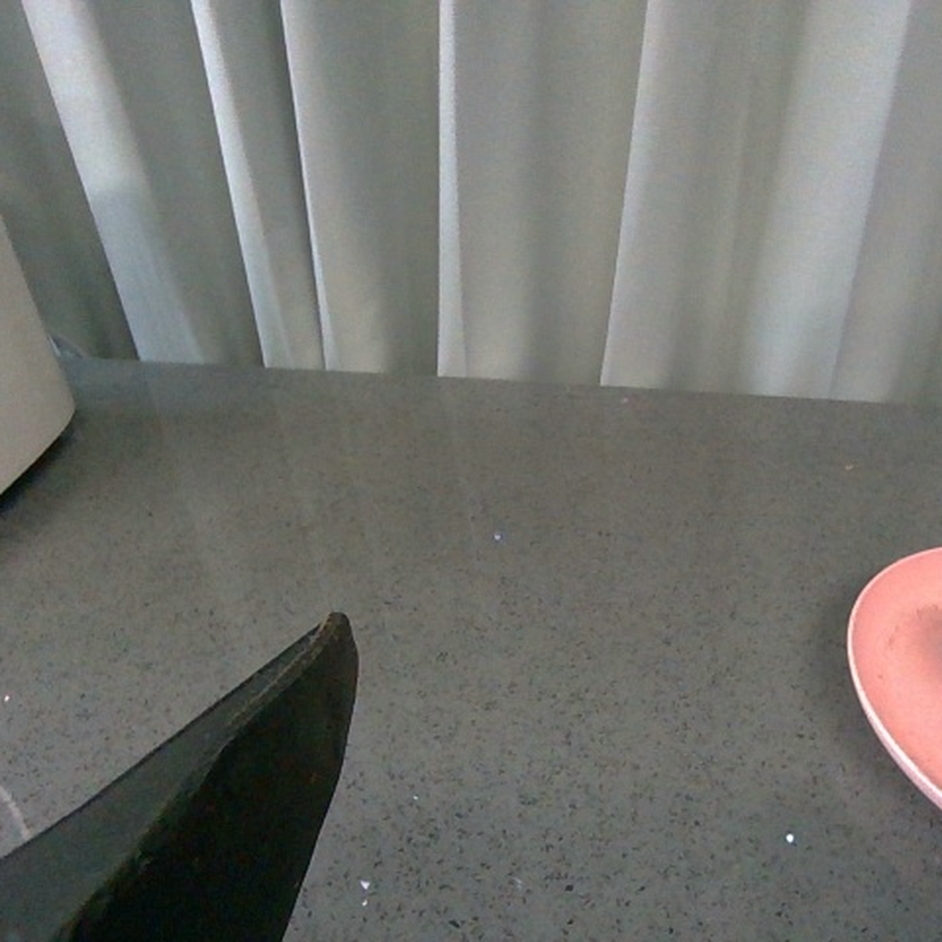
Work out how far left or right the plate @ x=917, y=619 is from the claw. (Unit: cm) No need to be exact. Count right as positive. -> 18
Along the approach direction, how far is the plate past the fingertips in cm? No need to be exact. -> 27
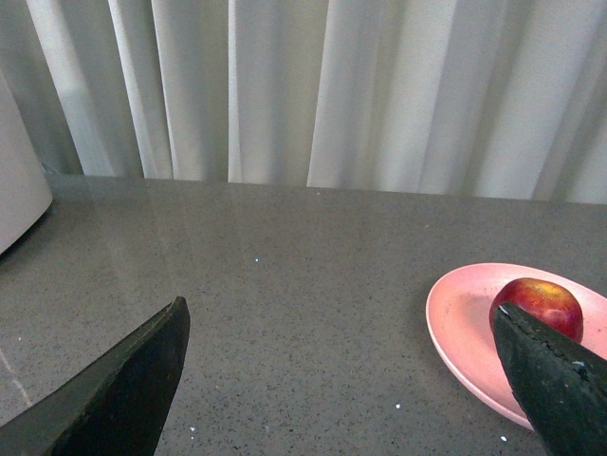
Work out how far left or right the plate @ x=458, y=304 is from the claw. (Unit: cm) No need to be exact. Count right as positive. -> 18
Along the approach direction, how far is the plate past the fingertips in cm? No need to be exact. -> 27
